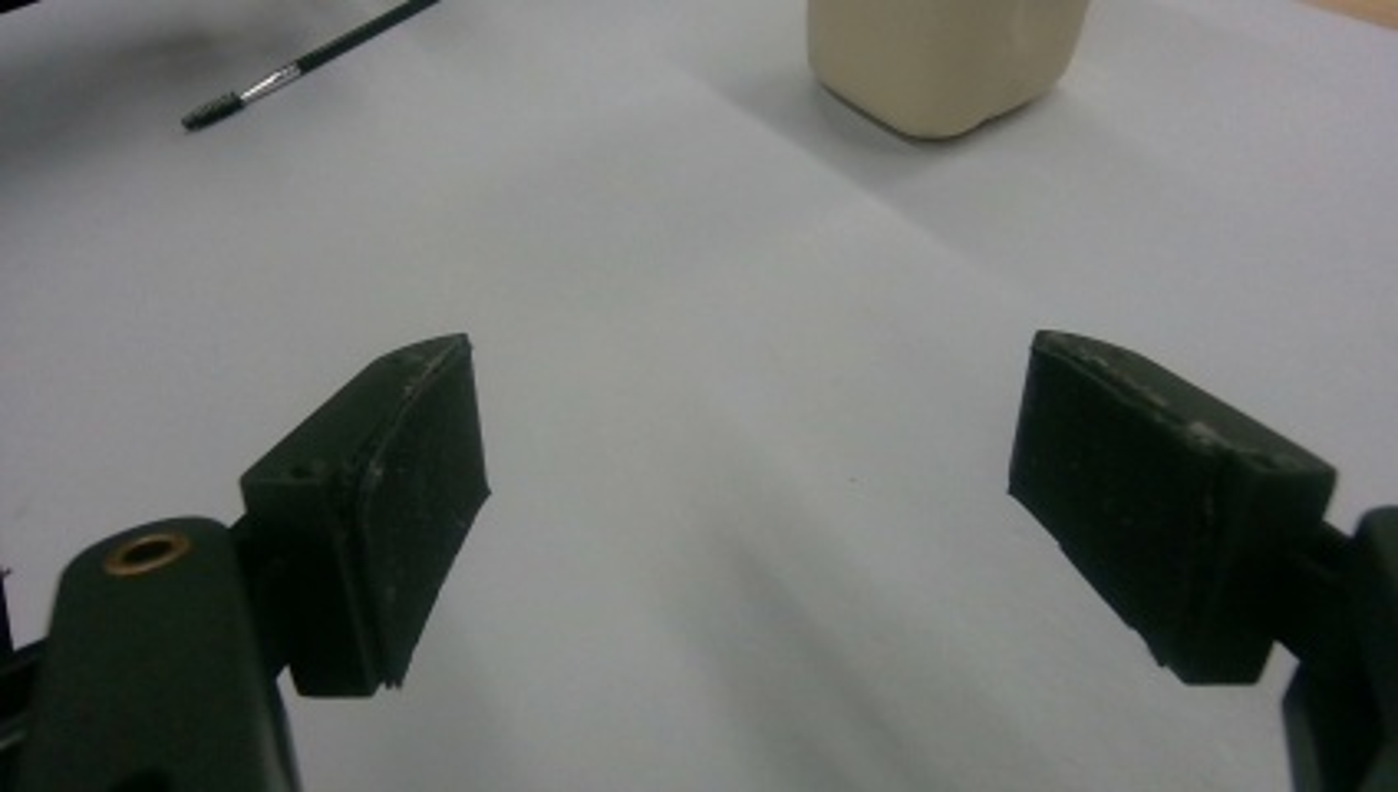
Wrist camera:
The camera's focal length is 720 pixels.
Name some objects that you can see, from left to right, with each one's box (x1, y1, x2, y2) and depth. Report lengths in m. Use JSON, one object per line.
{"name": "black brush", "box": [181, 0, 435, 132], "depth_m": 0.329}
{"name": "beige plastic container", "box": [808, 0, 1088, 139], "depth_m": 0.240}

